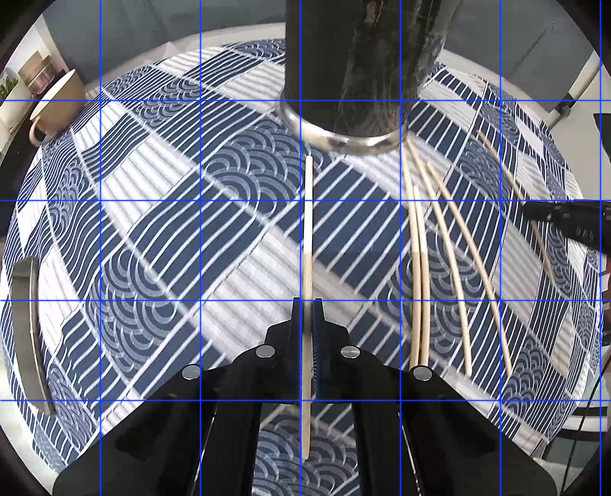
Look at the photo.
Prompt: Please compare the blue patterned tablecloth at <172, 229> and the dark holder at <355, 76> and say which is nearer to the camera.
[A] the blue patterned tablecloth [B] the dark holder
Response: B

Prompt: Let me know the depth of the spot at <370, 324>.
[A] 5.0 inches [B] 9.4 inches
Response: A

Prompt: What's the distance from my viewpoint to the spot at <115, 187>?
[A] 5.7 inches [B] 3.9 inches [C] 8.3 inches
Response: A

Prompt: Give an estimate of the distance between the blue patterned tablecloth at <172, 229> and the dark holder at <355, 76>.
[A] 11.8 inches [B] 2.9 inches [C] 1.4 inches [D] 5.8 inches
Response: D

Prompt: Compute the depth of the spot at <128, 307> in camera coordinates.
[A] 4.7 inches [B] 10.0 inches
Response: A

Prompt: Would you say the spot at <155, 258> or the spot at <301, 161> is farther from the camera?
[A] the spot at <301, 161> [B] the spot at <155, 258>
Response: A

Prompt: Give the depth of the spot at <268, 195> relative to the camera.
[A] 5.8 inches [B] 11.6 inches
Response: A

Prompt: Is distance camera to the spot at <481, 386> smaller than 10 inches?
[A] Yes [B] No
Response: A

